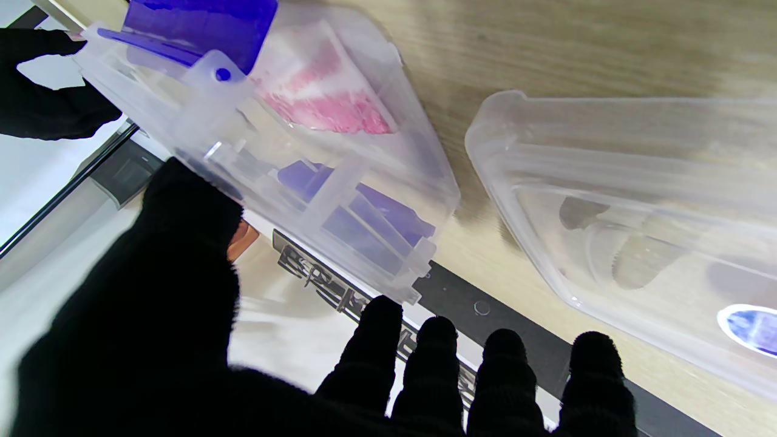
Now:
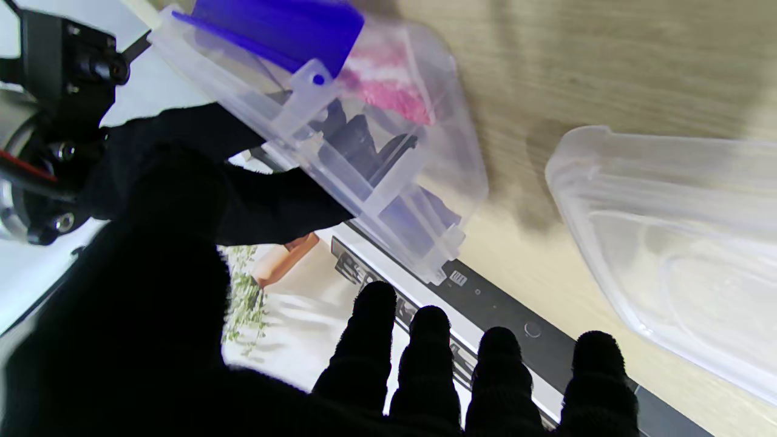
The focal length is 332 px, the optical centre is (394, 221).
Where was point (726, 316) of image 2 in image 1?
[647, 282]
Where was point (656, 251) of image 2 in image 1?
[580, 222]
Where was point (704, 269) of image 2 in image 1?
[624, 238]
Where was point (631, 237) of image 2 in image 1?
[555, 209]
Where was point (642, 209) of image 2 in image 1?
[563, 180]
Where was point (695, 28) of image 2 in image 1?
out of view
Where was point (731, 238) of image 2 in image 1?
[647, 204]
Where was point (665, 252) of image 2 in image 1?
[588, 222]
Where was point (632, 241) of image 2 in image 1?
[557, 213]
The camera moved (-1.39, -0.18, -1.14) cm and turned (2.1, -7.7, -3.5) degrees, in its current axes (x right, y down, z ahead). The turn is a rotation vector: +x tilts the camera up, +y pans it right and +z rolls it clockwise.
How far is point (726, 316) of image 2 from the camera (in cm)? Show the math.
Match in image 1: (647, 282)
Lens distortion: small
Without the rotation = (647, 282) rotated by (-2.1, 7.7, 3.5) degrees = (724, 322)
Disparity in y = 322 - 316 = 6 px, too small to triangulate
Depth by eye ≈ 11.8 cm
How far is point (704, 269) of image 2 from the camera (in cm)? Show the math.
Match in image 1: (624, 238)
Lens distortion: small
Without the rotation = (624, 238) rotated by (-2.1, 7.7, 3.5) degrees = (696, 270)
Disparity in x = 696 - 704 = -8 px, too small to triangulate
Depth by eye ≈ 10.8 cm
